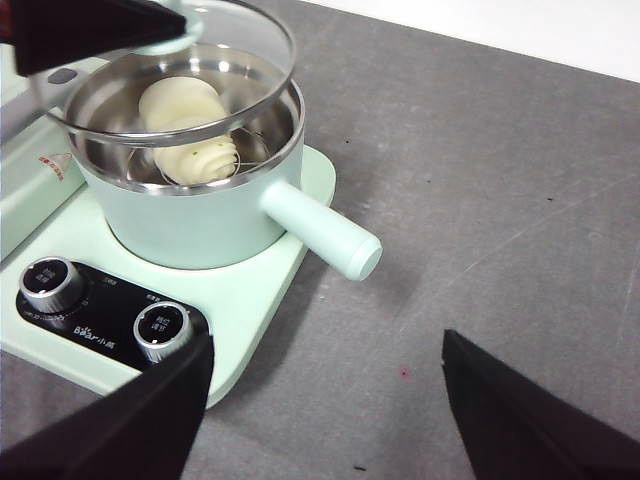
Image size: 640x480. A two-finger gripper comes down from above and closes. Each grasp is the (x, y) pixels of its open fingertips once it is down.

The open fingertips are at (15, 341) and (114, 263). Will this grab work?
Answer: No

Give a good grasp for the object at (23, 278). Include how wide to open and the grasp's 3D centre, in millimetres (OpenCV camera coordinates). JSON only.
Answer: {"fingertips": [[23, 259], [94, 320]], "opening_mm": 76, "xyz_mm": [-179, 34, 301]}

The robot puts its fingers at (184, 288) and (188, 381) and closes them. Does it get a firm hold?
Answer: No

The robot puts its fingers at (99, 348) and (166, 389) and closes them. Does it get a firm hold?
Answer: No

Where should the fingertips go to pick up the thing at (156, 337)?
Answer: [[106, 356], [224, 313]]

